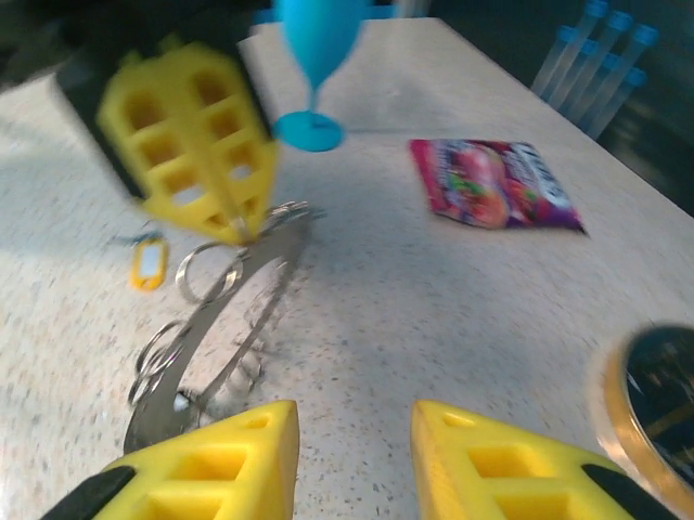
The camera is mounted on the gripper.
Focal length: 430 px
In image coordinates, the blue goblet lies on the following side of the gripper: left.
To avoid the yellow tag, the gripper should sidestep right.
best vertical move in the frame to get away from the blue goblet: down
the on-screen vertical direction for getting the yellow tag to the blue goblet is up
